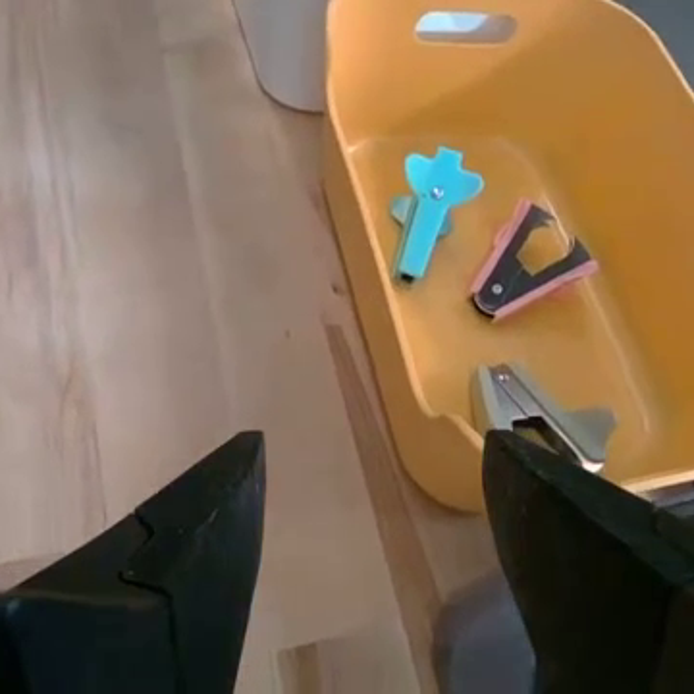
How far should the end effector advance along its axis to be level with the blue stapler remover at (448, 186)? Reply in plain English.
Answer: The along-axis distance from the fingertips to the blue stapler remover at (448, 186) works out to 15.9 cm.
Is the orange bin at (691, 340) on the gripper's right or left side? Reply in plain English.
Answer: With respect to the fingers, the orange bin at (691, 340) is located on the right.
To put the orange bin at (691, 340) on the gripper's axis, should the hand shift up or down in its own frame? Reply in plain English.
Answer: To aim directly at the orange bin at (691, 340), the end effector must shift, in its own frame, down.
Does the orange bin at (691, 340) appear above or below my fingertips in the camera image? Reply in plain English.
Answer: In the camera image, the orange bin at (691, 340) is above the fingertips.
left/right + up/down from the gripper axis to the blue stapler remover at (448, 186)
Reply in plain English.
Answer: To point right at the blue stapler remover at (448, 186), I need to shift 3.8 cm to the right and 2.8 cm up.
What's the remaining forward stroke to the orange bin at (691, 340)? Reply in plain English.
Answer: In the pointing direction, the distance still to close between the jaws and the orange bin at (691, 340) is 13.8 cm.
